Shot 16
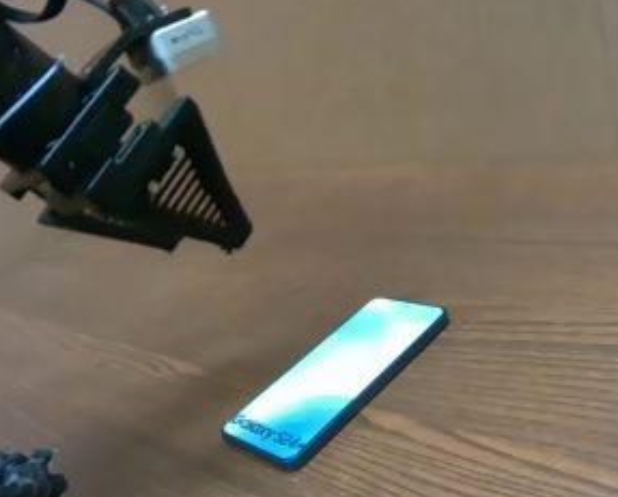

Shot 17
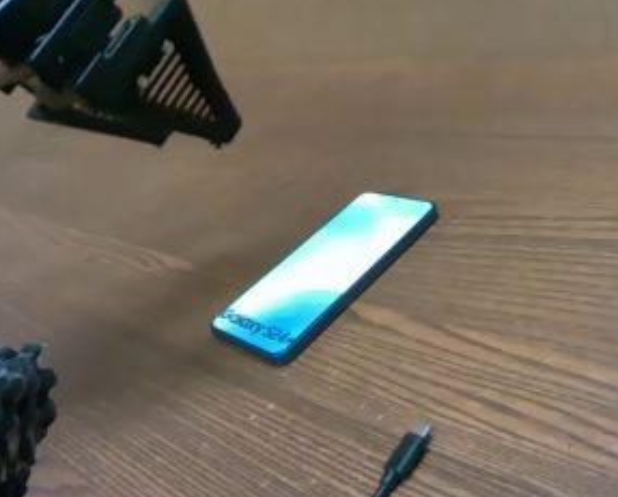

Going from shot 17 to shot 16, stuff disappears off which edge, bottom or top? bottom
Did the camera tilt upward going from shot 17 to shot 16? yes
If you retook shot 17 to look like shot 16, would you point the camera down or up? up
